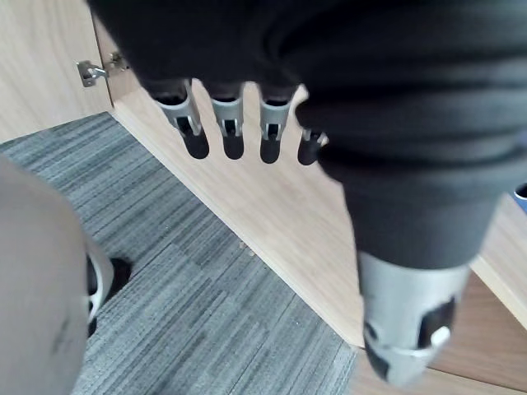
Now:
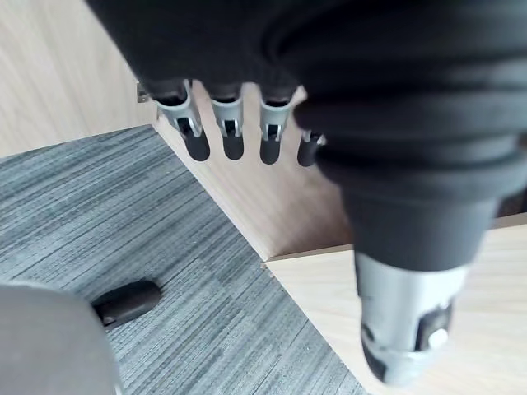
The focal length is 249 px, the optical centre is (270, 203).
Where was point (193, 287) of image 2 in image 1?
[168, 273]
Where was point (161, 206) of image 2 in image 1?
[128, 194]
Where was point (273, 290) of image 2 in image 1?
[256, 268]
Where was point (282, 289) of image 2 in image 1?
[264, 266]
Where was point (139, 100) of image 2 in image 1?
[85, 84]
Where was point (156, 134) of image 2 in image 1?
[116, 123]
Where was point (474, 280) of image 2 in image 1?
hidden
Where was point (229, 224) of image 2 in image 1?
[202, 206]
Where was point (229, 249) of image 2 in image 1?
[204, 232]
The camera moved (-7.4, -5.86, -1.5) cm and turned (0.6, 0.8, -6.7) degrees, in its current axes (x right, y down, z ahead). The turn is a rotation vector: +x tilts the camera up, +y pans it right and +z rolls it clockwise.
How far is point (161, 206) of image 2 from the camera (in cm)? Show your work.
Match in image 1: (128, 194)
Lens distortion: small
With the camera's turn undone = (128, 194) rotated by (-0.6, -0.8, 6.7) degrees = (125, 180)
Disparity in x = 125 − 161 = -36 px
Pixels from centre = 125 − 270 = -145 px
Depth = (focal length × move right − pixels from centre × move ahead) ÷ disparity = (249 × (-7.4) − (-145) × (-1.5)) ÷ (-36) = (-1842.6 − 217.5) ÷ (-36) = -2060.1 ÷ (-36) = 57.2 cm
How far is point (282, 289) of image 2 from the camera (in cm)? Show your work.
Match in image 1: (264, 266)
Lens distortion: small
With the camera's turn undone = (264, 266) rotated by (-0.6, -0.8, 6.7) degrees = (253, 267)
Disparity in x = 253 − 282 = -29 px
Pixels from centre = 253 − 270 = -17 px
Depth = (focal length × move right − pixels from centre × move ahead) ÷ disparity = (249 × (-7.4) − (-17) × (-1.5)) ÷ (-29) = (-1842.6 − 25.5) ÷ (-29) = -1868.1 ÷ (-29) = 64.4 cm
